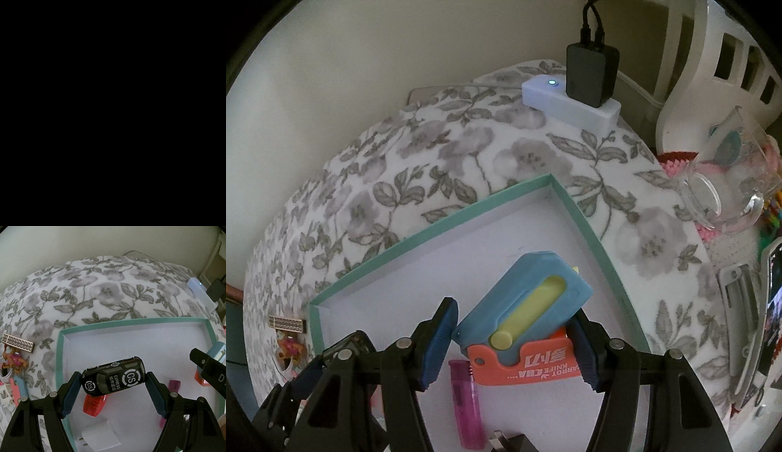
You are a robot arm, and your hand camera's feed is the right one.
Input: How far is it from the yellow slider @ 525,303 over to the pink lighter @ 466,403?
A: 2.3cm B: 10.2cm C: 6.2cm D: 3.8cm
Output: B
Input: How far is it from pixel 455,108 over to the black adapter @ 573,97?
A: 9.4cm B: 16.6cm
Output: B
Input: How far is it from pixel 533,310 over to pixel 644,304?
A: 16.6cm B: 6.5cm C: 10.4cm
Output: C
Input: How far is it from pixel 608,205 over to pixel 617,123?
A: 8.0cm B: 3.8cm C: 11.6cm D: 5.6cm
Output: C
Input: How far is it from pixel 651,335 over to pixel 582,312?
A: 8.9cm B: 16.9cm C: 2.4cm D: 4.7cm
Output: A
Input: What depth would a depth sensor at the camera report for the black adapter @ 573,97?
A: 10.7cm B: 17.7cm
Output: B
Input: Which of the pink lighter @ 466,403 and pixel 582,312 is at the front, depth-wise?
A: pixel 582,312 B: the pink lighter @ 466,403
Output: A
